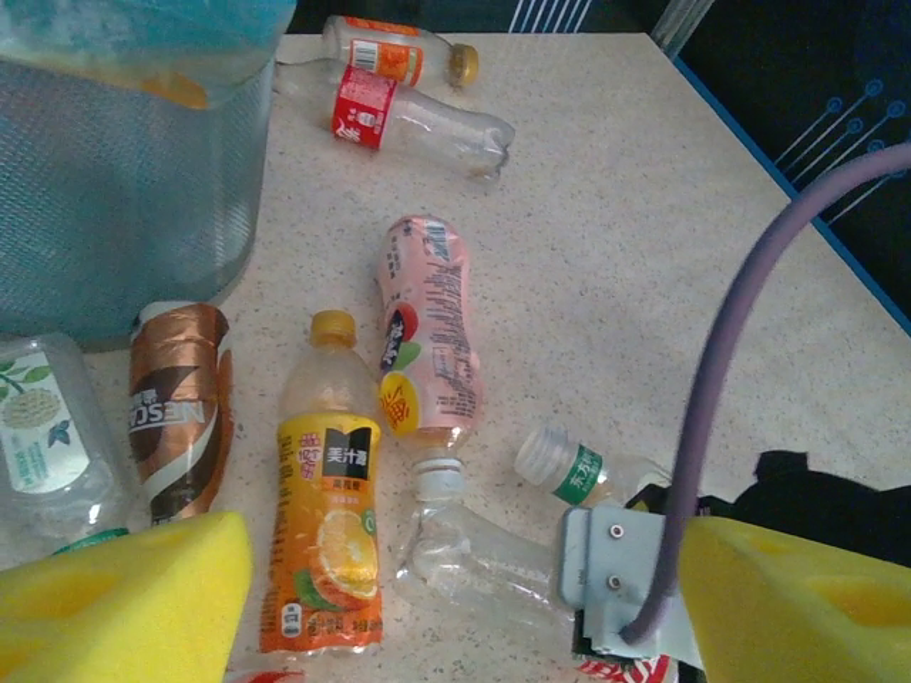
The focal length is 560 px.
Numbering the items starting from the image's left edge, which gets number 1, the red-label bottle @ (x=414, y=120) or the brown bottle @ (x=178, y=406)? the brown bottle
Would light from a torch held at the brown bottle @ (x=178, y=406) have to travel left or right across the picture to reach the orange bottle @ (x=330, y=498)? right
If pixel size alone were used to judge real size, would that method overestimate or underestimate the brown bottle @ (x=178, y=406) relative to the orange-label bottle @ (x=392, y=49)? overestimate
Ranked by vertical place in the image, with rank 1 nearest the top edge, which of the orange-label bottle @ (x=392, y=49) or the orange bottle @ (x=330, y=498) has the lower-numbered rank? the orange-label bottle
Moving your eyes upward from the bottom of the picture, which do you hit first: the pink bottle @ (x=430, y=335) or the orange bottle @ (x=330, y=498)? the orange bottle
